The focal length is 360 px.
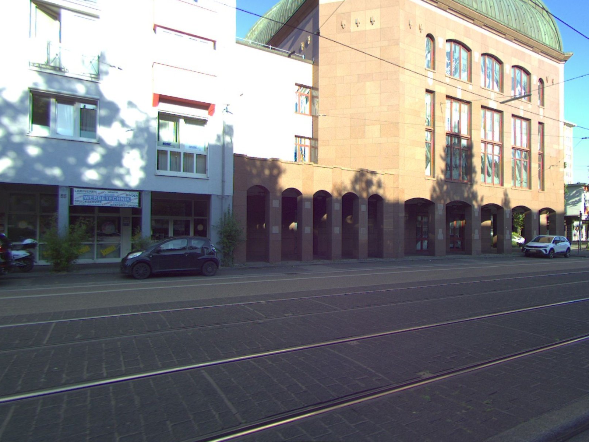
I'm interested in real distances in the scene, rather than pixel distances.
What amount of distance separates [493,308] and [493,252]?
2264 centimetres

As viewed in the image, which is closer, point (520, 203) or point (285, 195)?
point (285, 195)

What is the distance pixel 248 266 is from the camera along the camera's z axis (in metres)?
17.1

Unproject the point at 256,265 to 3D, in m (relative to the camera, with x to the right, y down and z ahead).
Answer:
(-1.83, 2.05, 17.53)

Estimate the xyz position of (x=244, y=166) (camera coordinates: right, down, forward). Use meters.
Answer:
(-2.31, -2.44, 17.04)

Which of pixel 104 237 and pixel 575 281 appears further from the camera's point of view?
pixel 104 237

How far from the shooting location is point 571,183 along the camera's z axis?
46923 mm

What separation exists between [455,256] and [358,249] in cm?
787

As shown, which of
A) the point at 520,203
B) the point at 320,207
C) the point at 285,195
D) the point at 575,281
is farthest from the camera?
the point at 520,203

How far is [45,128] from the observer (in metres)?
16.9

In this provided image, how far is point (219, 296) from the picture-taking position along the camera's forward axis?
9836mm

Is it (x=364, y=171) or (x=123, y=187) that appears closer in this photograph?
(x=123, y=187)

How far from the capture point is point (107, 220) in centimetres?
1718

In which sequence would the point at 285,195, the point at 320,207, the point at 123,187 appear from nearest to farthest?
the point at 123,187 < the point at 285,195 < the point at 320,207

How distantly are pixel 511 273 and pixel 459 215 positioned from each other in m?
16.8

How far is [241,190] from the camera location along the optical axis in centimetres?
1694

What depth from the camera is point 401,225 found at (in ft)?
70.7

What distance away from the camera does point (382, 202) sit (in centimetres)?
2099

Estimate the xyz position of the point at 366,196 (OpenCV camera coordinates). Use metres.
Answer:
(4.12, -1.34, 20.38)

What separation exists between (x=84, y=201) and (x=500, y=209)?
2645cm

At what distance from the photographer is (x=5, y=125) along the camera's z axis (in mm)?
13091

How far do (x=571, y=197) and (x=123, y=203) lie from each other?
5463 cm

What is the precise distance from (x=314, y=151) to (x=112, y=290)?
14.9 metres
